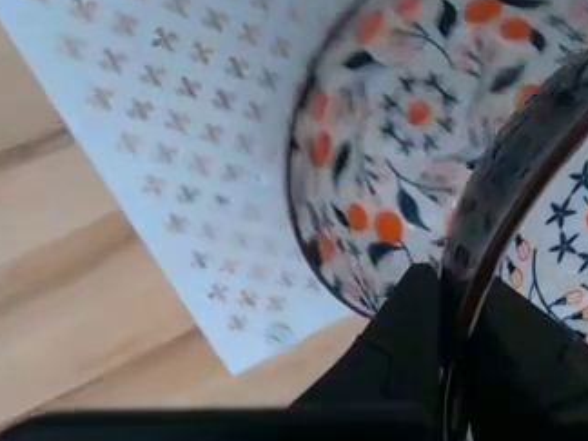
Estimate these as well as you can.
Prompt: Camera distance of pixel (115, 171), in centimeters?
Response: Approx. 19.4 cm

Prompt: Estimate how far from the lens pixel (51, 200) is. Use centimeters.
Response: Approx. 33.3 cm

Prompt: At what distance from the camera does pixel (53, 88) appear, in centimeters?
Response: Approx. 18.0 cm

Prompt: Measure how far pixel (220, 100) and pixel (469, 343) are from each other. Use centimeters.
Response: Approx. 13.1 cm

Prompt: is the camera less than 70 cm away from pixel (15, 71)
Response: Yes

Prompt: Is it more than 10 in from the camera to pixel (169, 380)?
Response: Yes

